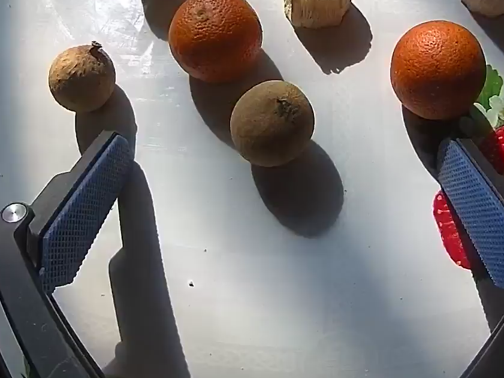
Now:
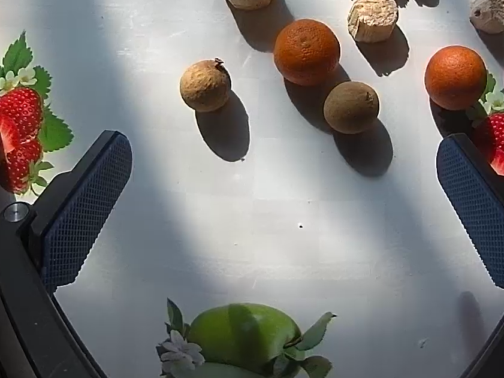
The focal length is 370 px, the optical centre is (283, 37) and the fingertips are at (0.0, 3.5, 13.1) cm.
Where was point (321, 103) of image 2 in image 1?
[229, 112]
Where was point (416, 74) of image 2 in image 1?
[380, 70]
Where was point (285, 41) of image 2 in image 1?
[180, 16]
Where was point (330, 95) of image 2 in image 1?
[240, 101]
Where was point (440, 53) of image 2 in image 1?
[411, 32]
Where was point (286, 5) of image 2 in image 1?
out of view
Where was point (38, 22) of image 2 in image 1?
out of view
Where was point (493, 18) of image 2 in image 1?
out of view
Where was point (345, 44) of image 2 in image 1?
[276, 28]
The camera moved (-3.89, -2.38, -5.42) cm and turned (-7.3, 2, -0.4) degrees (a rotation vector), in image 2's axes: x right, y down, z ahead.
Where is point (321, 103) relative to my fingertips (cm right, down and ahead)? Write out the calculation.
In image 1: (229, 112)
Lens distortion: small
Corrected for the turn = (229, 112) rotated by (7.3, -2, 0.4) degrees = (216, 64)
Parallax in x = 216 - 321 = -105 px
Pixels from centre = 216 - 283 = -67 px
Depth = (focal length * move right - pixels from centre * move ahead) / parallax = (370 * (-3.89) - (-67) * (-5.42)) / (-105) = (-1439.3 - 363.14) / (-105) = -1802.44 / (-105) = 17.2 cm
Right of the camera = (x - centre x) * depth / focal length = (321 - 283) * 17.2 / 370 = 1.8 cm
Down from the camera = (y - centre y) * depth / focal length = (103 - 37) * 17.2 / 370 = 3.1 cm
From the fingertips = (right, down, depth) - fingertips = (1.8, 3.1, 17.2) - (0.0, 3.5, 13.1) = (1.8, -0.4, 4.1) cm
Between the fingers? no
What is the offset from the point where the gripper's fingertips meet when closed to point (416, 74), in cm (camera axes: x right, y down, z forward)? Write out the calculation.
In image 1: (380, 70)
Lens distortion: small
Corrected for the turn = (380, 70) rotated by (7.3, -2, 0.4) degrees = (366, 23)
Parallax in y = 23 - 74 = -51 px
Pixels from centre = 23 - 37 = -14 px
Depth = (focal length * move down - pixels from centre * move ahead) / parallax = (370 * (-2.38) - (-14) * (-5.42)) / (-51) = (-880.6 - 75.88) / (-51) = -956.48 / (-51) = 18.8 cm
Right of the camera: about 7.1 cm
Down from the camera: about 2.0 cm
From the fingertips = (right, down, depth) - fingertips = (7.1, 2.0, 18.8) - (0.0, 3.5, 13.1) = (7.1, -1.5, 5.7) cm
Between the fingers? no
